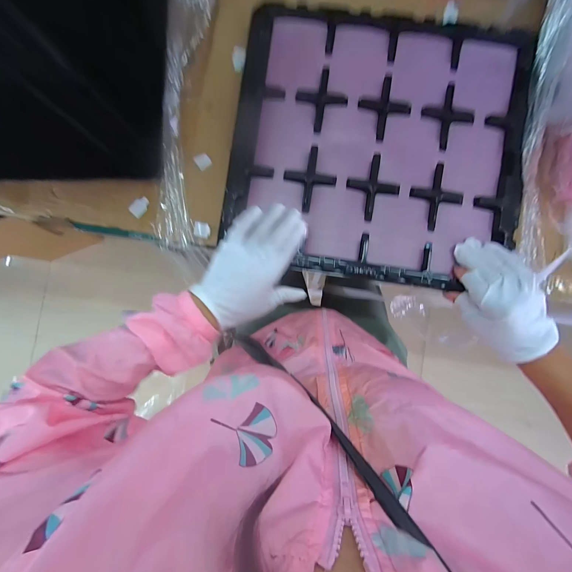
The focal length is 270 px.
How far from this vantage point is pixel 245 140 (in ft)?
1.190

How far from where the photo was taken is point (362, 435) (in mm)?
228

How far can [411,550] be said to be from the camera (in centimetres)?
13.1

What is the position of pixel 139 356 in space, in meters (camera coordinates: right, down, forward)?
(-0.141, 0.068, 0.260)

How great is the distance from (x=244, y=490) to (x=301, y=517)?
0.121 feet

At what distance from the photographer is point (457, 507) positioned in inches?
6.34

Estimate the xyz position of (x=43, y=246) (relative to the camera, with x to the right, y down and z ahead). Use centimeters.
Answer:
(-92.9, -15.0, 104.9)

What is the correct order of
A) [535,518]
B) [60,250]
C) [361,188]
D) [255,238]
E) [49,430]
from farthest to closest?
[60,250] > [361,188] > [255,238] > [49,430] > [535,518]

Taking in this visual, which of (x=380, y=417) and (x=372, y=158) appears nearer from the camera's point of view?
(x=380, y=417)

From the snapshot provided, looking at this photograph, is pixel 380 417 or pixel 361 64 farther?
pixel 361 64

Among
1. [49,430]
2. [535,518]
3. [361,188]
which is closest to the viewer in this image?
[535,518]

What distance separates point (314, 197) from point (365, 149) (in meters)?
0.092

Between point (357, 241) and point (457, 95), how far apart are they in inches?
9.14

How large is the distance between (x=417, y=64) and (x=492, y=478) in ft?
1.496

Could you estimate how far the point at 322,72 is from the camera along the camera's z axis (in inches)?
14.52

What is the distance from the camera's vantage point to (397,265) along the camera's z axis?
1.163 feet

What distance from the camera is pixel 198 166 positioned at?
1.215 ft

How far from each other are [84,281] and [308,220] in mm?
1273

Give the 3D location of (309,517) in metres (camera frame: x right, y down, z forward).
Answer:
(0.013, 0.130, 0.150)

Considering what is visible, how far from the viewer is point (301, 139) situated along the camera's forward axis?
1.195 feet

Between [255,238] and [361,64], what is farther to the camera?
[361,64]

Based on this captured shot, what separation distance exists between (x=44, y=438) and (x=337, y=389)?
0.817 ft

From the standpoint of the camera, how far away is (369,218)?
1.170 feet
